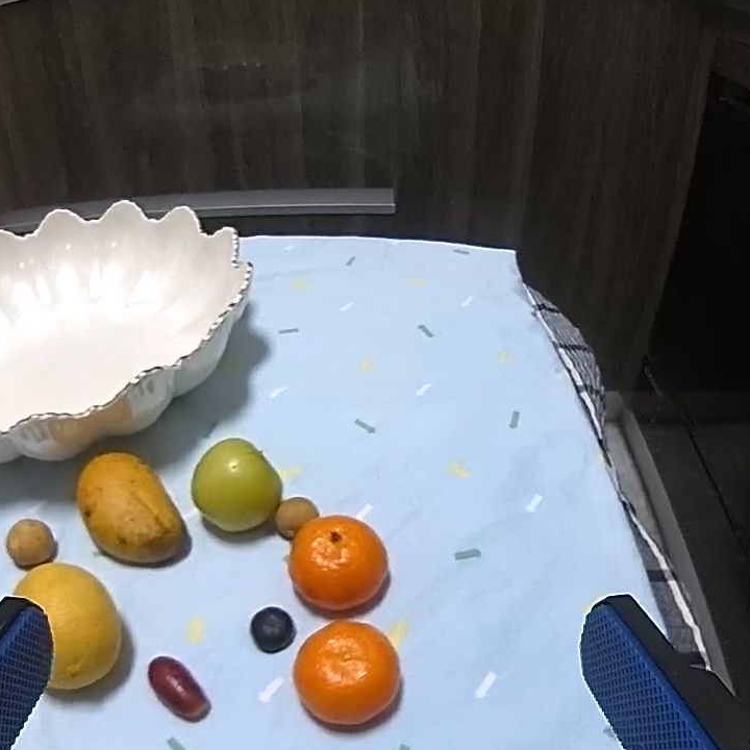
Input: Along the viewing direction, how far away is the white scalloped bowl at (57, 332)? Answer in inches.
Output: Around 19.4 inches.
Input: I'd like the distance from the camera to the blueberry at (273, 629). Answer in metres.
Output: The camera is 0.285 metres from the blueberry at (273, 629).
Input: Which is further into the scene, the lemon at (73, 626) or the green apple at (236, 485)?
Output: The green apple is the more distant one.
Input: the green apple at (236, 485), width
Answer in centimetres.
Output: About 4.6 centimetres.
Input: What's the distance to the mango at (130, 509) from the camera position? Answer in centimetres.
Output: About 32.0 centimetres.
